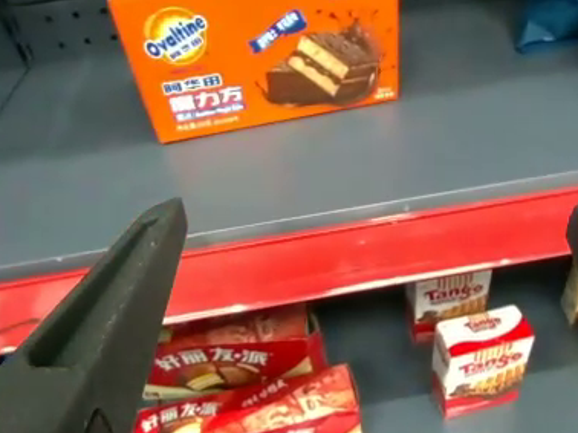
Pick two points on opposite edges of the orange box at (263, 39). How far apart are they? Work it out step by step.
Real size ~ 17.6 cm
Edge pixels: (129, 61), (398, 18)
Size in the image = sqrt((398 - 129)**2 + (61 - 18)**2) = 272 px
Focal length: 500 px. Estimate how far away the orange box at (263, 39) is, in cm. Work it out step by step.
Distance = focal length * real size / size in the image = 500 * 17.6 / 272 = 32.4 cm
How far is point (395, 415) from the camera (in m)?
0.627
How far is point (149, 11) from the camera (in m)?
0.302
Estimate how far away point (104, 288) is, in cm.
9.2
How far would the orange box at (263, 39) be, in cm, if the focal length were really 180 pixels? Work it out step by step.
Distance = focal length * real size / size in the image = 180 * 17.6 / 272 = 11.6 cm
